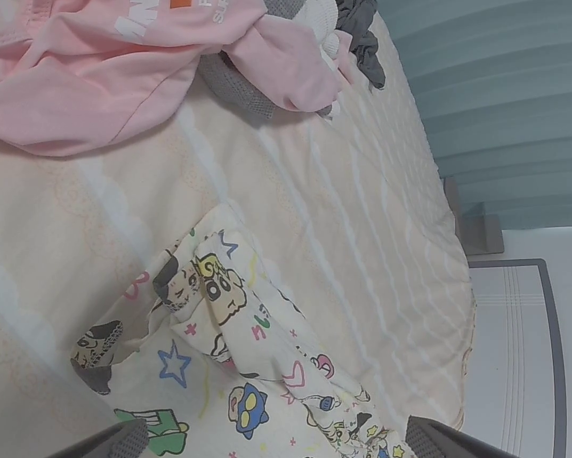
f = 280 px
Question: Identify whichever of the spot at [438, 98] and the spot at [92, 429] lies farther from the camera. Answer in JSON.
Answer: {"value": "spot at [438, 98]"}

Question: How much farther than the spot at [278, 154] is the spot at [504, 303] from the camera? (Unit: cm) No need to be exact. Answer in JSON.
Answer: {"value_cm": 71}

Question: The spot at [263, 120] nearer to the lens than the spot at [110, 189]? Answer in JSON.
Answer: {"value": false}

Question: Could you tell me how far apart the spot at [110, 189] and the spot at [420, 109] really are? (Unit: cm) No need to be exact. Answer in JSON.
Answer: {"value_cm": 145}

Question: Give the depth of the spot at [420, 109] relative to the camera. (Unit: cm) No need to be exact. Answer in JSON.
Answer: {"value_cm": 125}

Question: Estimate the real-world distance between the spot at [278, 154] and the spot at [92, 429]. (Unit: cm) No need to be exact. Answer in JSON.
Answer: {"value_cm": 26}

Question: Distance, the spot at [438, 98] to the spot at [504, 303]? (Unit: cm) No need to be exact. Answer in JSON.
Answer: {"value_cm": 96}

